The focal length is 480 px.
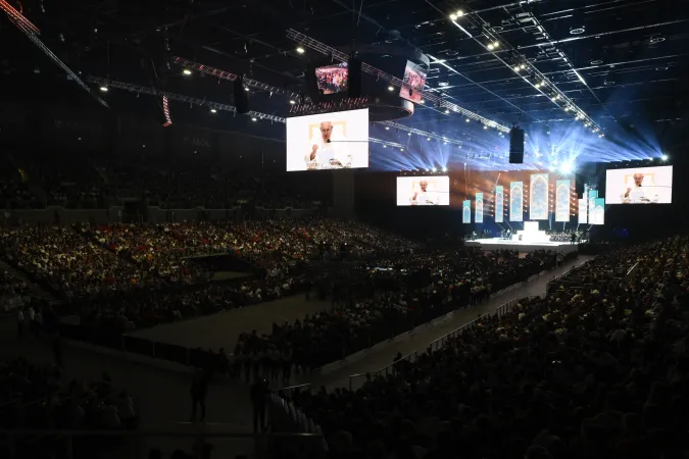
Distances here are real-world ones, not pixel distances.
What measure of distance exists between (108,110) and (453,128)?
79.6 feet

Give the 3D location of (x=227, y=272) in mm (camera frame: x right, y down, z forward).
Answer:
(-6074, 2245, 24938)

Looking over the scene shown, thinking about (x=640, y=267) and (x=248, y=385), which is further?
(x=640, y=267)

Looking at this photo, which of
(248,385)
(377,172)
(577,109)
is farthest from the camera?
(377,172)

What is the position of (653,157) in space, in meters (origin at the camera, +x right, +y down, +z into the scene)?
(21.44, -4.99, 33.41)

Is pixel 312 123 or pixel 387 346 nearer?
pixel 387 346

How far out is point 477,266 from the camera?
2303 cm

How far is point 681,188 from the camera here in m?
32.4

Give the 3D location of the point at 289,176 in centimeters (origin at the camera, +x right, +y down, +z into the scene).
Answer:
(-478, -456, 4178)

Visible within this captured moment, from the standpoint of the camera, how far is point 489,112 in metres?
32.1

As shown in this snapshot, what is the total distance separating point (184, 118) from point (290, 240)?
13320 millimetres

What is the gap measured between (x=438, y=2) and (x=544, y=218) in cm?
2706

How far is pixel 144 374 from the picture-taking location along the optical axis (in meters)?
10.4

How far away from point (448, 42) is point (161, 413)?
16814 millimetres

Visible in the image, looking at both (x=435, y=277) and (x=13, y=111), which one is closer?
(x=435, y=277)

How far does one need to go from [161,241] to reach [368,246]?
1443 cm

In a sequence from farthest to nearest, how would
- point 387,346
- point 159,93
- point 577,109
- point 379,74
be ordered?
point 577,109, point 379,74, point 159,93, point 387,346

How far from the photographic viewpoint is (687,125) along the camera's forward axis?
31.1 metres

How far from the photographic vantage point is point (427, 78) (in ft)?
80.8

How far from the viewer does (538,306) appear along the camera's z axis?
12211mm

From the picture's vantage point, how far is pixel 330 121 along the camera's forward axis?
18.2 m

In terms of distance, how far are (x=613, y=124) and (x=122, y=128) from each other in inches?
1320

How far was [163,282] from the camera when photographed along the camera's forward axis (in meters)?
18.7
